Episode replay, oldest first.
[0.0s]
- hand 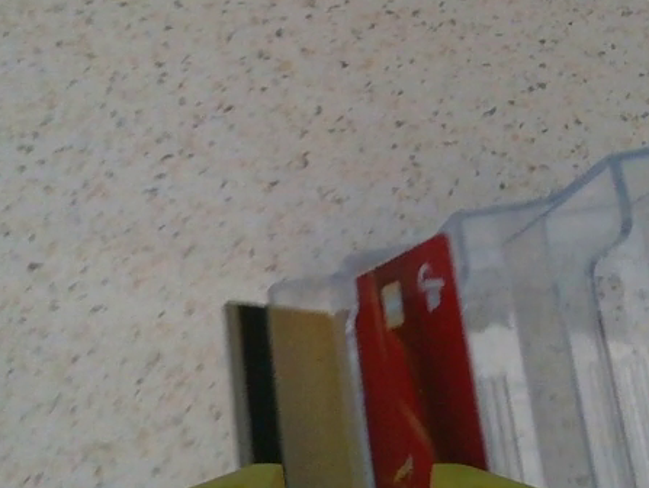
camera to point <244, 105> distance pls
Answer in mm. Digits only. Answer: 214
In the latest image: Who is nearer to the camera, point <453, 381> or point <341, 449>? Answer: point <453, 381>
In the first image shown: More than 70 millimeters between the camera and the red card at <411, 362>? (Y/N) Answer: Y
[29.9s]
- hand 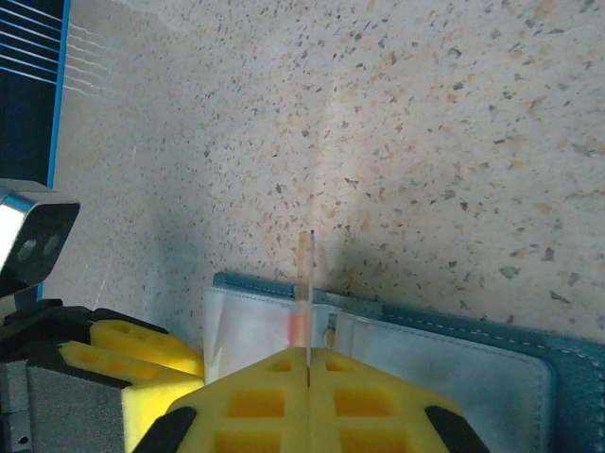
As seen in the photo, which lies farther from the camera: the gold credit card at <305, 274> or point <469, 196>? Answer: gold credit card at <305, 274>
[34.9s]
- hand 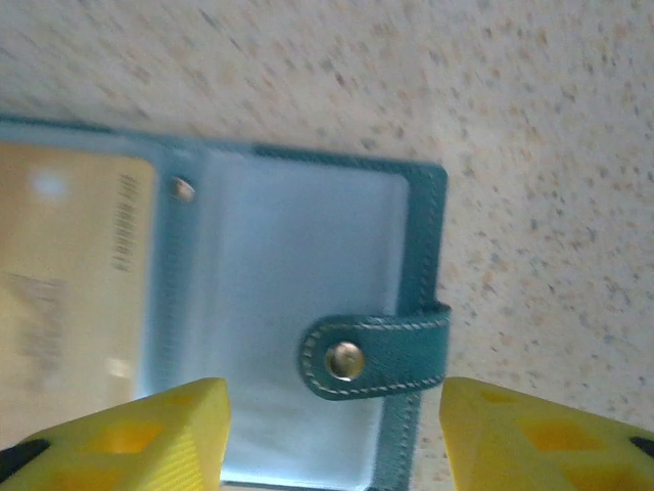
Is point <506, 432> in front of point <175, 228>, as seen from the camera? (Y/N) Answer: Y
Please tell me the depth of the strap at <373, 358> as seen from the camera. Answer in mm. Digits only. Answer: 111
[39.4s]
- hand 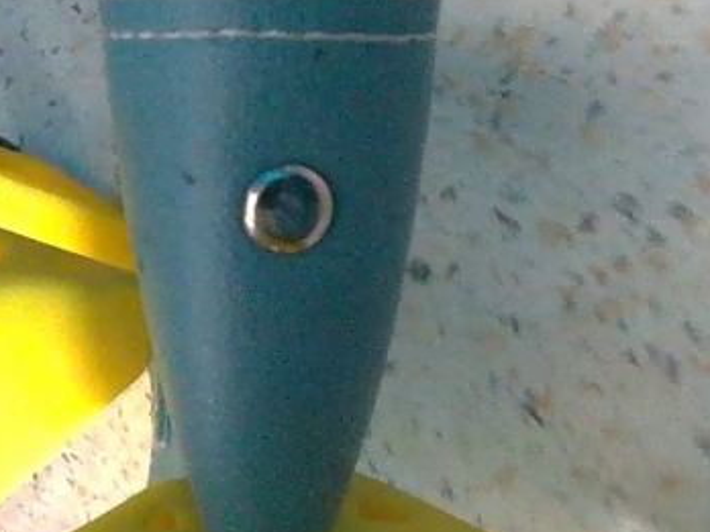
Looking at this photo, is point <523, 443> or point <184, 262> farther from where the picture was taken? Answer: point <523, 443>
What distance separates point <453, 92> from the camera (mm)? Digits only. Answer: 110
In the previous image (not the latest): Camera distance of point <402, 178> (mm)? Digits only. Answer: 119
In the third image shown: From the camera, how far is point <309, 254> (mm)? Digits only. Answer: 114
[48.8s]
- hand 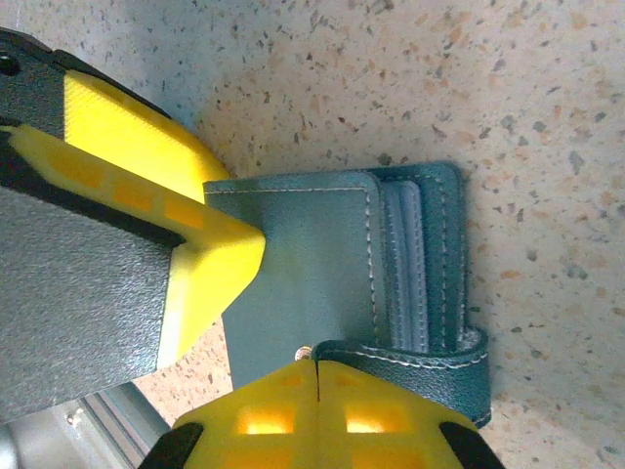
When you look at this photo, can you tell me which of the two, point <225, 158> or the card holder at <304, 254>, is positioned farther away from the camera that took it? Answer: point <225, 158>
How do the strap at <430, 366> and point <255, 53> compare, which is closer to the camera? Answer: strap at <430, 366>
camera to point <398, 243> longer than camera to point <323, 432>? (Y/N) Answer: Y
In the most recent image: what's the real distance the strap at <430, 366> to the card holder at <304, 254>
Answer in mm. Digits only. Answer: 41
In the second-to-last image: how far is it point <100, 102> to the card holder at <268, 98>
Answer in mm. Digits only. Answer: 110
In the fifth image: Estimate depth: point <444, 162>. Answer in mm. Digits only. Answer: 89
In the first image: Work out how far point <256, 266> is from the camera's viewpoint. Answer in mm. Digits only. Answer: 199
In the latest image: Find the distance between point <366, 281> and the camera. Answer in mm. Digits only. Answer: 91
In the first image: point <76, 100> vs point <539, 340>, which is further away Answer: point <76, 100>
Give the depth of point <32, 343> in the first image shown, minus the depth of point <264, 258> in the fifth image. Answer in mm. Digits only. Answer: 89
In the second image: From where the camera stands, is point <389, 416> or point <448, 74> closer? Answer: point <389, 416>
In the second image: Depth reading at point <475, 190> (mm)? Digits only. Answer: 101
